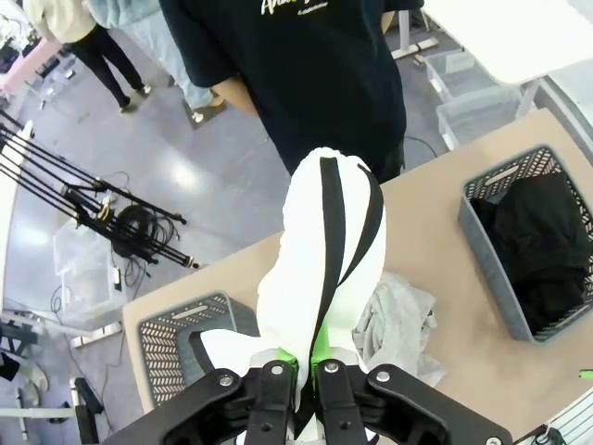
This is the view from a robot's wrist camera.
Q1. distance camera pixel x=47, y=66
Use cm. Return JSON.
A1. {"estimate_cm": 311.9}

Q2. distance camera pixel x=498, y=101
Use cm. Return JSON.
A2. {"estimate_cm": 153.2}

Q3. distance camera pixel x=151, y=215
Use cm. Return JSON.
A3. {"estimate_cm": 202.0}

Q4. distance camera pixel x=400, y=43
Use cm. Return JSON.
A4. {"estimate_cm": 194.3}

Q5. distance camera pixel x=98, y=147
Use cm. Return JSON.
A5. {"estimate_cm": 250.9}

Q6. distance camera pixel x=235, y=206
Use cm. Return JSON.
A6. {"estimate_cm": 187.1}

